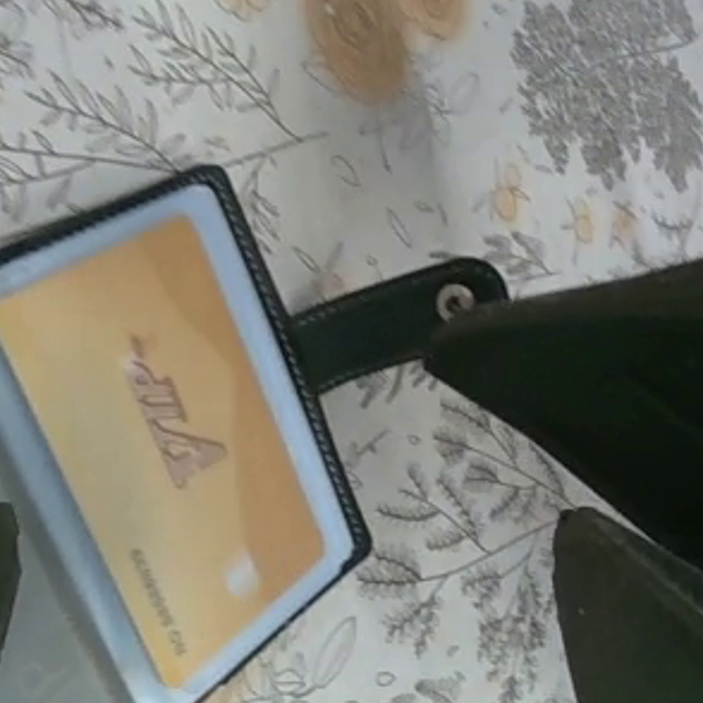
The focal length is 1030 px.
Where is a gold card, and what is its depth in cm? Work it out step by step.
Pixel: (115, 335)
Endpoints: (85, 260), (257, 618)
Span in the image = √((257 - 85)² + (618 - 260)²) = 397 px
Real span ≈ 8.5 cm
Depth = focal length × real span / span in the image = 1030 × 8.5 / 397 = 22.1 cm
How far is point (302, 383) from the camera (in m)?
0.245
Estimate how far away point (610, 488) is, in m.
0.212
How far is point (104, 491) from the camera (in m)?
0.199
